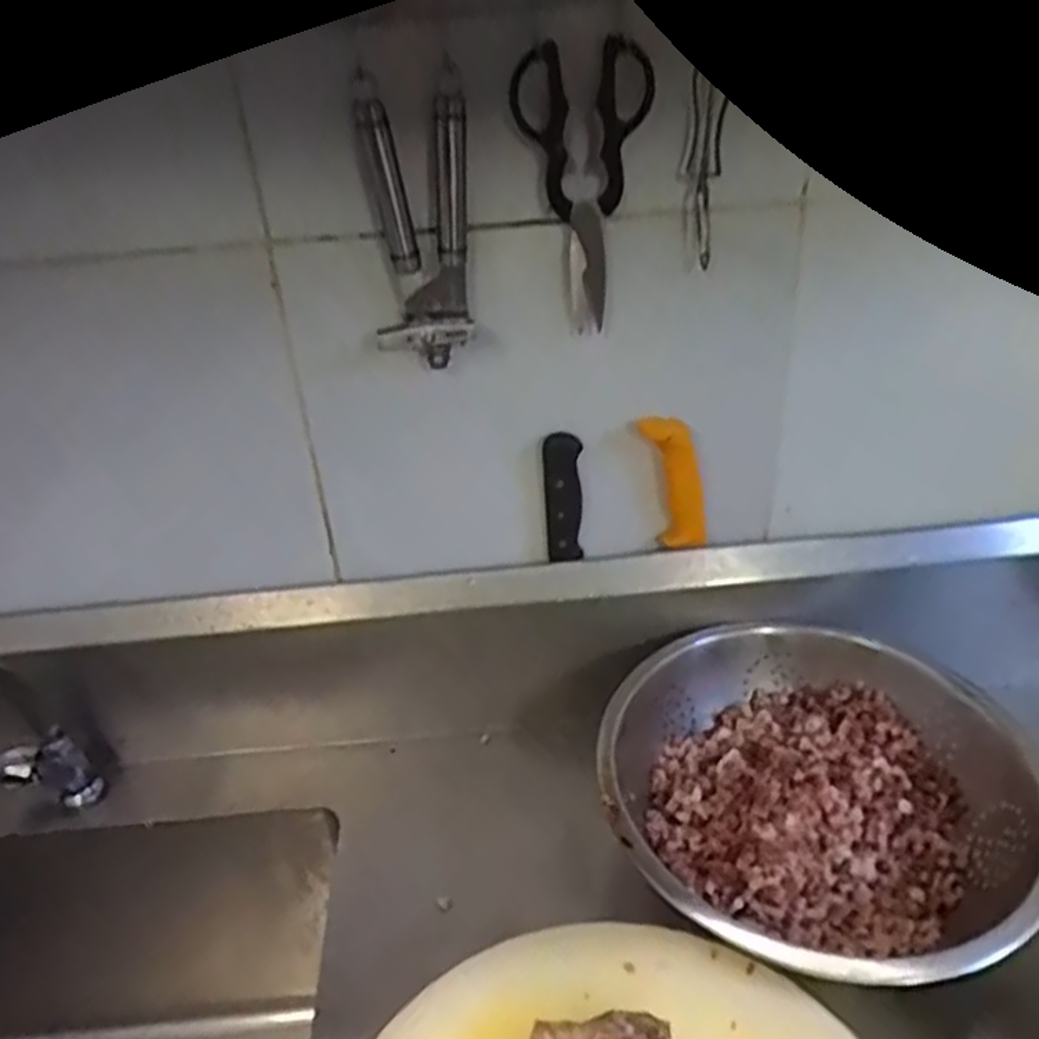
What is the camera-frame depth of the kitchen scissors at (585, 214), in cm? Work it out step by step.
Edge pixels: (639, 44), (575, 327)
Actual size parallel to the image plane ≈ 20.2 cm
Apparent size = √((639 - 575)² + (327 - 44)²) = 290 px
Focal length ≈ 850 px
Distance from the camera = focal length · actual size / apparent size = 850 · 20.2 / 290 = 59.2 cm
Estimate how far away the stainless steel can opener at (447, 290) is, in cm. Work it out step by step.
Edge pixels: (368, 72), (399, 345)
Actual size parallel to the image plane ≈ 19.1 cm
Apparent size = √((399 - 368)² + (345 - 72)²) = 275 px
Distance from the camera = focal length · actual size / apparent size = 850 · 19.1 / 275 = 59.0 cm
